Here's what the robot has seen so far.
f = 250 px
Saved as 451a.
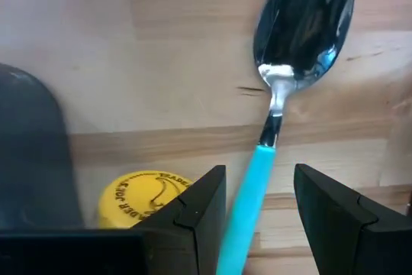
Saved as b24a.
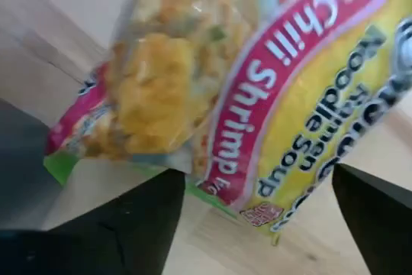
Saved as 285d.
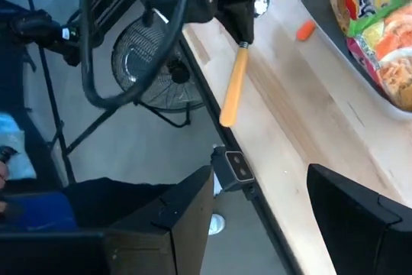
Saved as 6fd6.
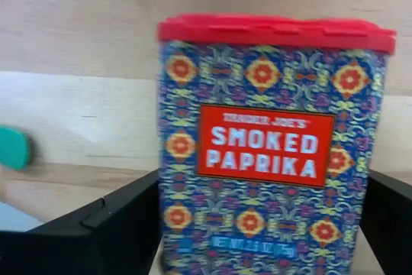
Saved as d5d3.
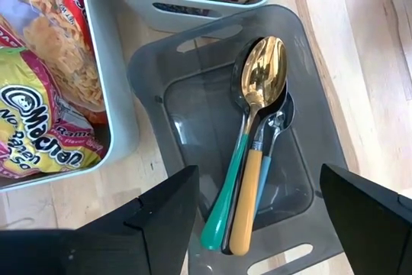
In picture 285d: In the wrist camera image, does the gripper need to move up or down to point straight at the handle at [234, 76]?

up

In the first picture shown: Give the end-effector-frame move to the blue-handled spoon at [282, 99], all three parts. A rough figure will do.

10 mm right / 29 mm up / 27 mm forward

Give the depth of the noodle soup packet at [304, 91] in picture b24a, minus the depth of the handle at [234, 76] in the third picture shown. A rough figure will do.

-216 mm

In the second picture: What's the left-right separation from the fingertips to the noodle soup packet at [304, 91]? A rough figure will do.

8 mm right

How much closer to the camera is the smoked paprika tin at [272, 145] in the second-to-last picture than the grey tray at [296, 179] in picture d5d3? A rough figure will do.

197 mm

